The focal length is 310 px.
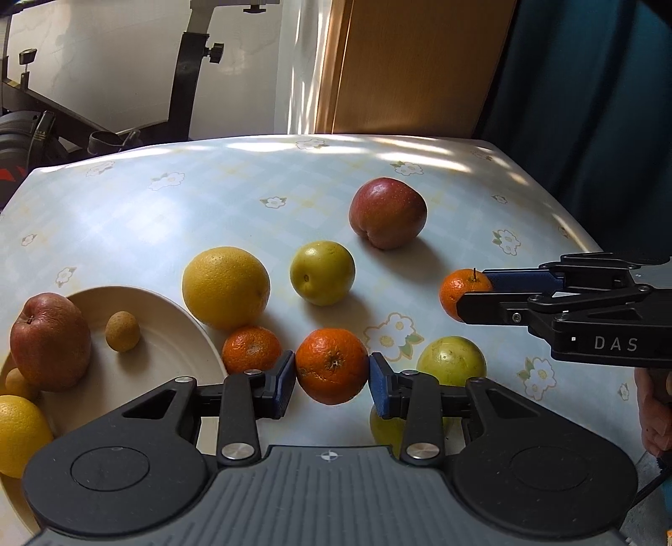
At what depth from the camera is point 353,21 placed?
0.34m

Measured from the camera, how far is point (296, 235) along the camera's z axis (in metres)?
0.29

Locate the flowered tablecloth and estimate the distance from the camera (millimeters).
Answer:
[168,218], 283 millimeters

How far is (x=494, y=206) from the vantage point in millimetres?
375

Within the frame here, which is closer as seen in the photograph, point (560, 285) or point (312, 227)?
point (560, 285)

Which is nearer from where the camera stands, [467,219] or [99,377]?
[99,377]

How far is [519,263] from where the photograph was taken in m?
0.31

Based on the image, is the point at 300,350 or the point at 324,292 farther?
the point at 324,292

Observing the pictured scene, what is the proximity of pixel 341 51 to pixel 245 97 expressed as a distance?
0.68 meters

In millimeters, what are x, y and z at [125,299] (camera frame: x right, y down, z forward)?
(-148, 10, 192)

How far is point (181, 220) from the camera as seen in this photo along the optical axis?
0.28 meters

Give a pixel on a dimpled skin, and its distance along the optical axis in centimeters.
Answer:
[332, 360], 13.9 centimeters

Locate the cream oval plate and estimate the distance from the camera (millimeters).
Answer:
(168, 349), 192 millimeters

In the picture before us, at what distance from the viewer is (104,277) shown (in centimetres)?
22.8

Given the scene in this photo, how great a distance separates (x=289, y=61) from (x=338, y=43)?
435 mm

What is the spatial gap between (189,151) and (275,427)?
1.211ft

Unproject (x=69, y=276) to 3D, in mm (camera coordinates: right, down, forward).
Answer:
(-248, -8, 221)

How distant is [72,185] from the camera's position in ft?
1.00

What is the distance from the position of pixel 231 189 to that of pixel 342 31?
30.0 centimetres

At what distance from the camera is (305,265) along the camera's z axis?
0.21 metres
